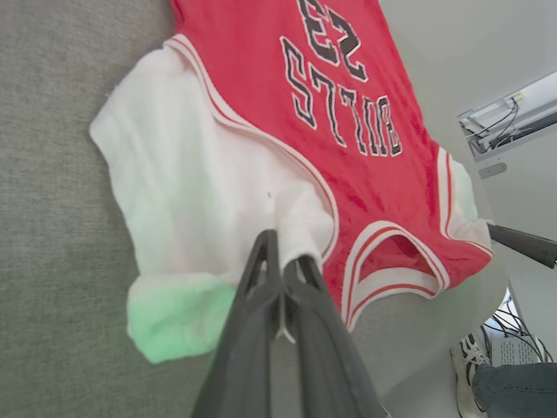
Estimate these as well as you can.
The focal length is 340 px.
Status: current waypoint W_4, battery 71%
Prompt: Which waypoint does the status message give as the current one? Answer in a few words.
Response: W_4

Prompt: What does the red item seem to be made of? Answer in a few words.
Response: Soft woven or knit fabric

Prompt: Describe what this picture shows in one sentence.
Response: Dark gripper fingers hold white fabric next to a red sleeveless top with lettering, on a grey surface, with part of a person's leg and shoe visible at the lower right.

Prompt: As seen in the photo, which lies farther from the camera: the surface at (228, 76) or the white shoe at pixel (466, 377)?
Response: The white shoe at pixel (466, 377).

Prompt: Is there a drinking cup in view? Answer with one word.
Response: No

